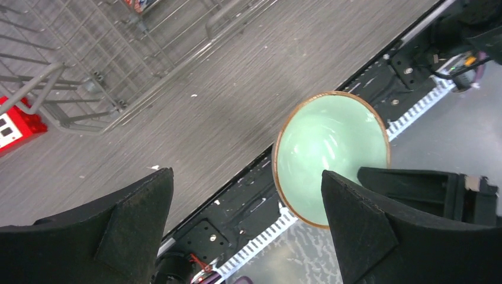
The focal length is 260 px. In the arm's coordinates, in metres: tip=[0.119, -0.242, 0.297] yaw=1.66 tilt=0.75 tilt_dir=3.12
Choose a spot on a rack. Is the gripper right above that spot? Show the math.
Rack: pixel (121, 47)
Going straight down, the gripper lands at: (231, 133)
Gap right in the image ≈ -0.170 m
Gap up in the image ≈ 0.136 m
Image right, in the arm's axes = (cos(yaw), sin(yaw)) = (cos(1.66), sin(1.66)) = (-0.089, 0.996)
Image up, in the arm's axes = (-sin(yaw), cos(yaw)) = (-0.996, -0.089)
Move = gap right × image right + gap up × image up = -0.170 × (-0.089, 0.996) + 0.136 × (-0.996, -0.089) = (-0.120, -0.181) m
Goal = tip + move = (0.119, -0.242) + (-0.120, -0.181) = (-0.001, -0.423) m
Length of the move = √((-0.120)² + (-0.181)²) = 0.217 m
Lined up (within 0.02 m)? 0.217 ≥ 0.02, so no
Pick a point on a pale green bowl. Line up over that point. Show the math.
Pale green bowl: pixel (333, 138)
Going straight down, the gripper lands at: (231, 133)
Gap right in the image ≈ 0.094 m
Gap up in the image ≈ 0.010 m
Image right, in the arm's axes = (cos(yaw), sin(yaw)) = (cos(1.66), sin(1.66)) = (-0.089, 0.996)
Image up, in the arm's axes = (-sin(yaw), cos(yaw)) = (-0.996, -0.089)
Move = gap right × image right + gap up × image up = 0.094 × (-0.089, 0.996) + 0.010 × (-0.996, -0.089) = (-0.018, 0.093) m
Goal = tip + move = (0.119, -0.242) + (-0.018, 0.093) = (0.101, -0.149) m
Length of the move = √((-0.018)² + 0.093²) = 0.095 m
Lined up to begin with (within 0.02 m)? 0.095 ≥ 0.02, so no
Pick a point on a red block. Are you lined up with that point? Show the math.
Red block: pixel (23, 126)
Going straight down, the gripper lands at: (231, 133)
Gap right in the image ≈ -0.306 m
Gap up in the image ≈ 0.016 m
Image right, in the arm's axes = (cos(yaw), sin(yaw)) = (cos(1.66), sin(1.66)) = (-0.089, 0.996)
Image up, in the arm's axes = (-sin(yaw), cos(yaw)) = (-0.996, -0.089)
Move = gap right × image right + gap up × image up = -0.306 × (-0.089, 0.996) + 0.016 × (-0.996, -0.089) = (0.011, -0.306) m
Goal = tip + move = (0.119, -0.242) + (0.011, -0.306) = (0.130, -0.548) m
Length of the move = √(0.011² + (-0.306)²) = 0.306 m
Lined up (within 0.02 m)? 0.306 ≥ 0.02, so no
